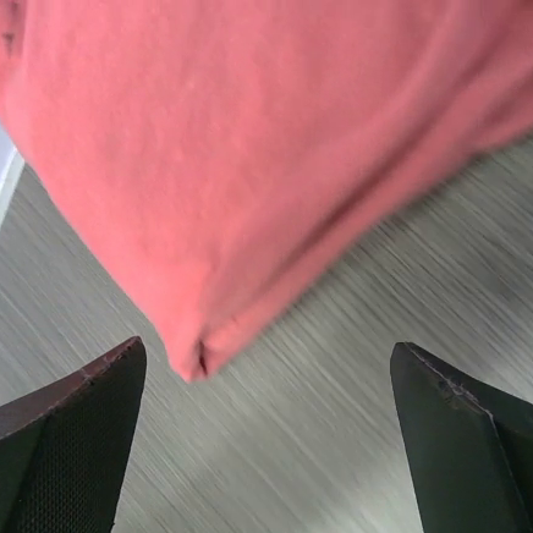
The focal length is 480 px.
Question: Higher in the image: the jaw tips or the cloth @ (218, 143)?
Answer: the cloth @ (218, 143)

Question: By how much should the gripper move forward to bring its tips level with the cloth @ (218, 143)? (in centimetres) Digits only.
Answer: 7.3

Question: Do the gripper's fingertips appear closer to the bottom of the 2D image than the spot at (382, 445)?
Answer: no

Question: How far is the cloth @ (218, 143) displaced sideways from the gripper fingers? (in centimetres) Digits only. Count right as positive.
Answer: -2.0

